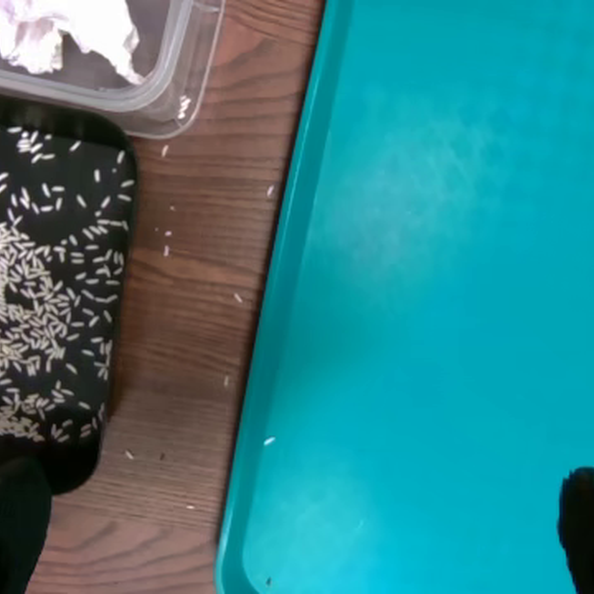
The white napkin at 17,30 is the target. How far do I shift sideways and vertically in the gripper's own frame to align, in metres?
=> Shift 0.132 metres left and 0.076 metres up.
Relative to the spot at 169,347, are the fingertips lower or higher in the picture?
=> In the picture, the fingertips appear lower than the spot at 169,347.
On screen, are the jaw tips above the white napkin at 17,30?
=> No.
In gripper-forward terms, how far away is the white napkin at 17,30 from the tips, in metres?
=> Around 0.200 metres to go.
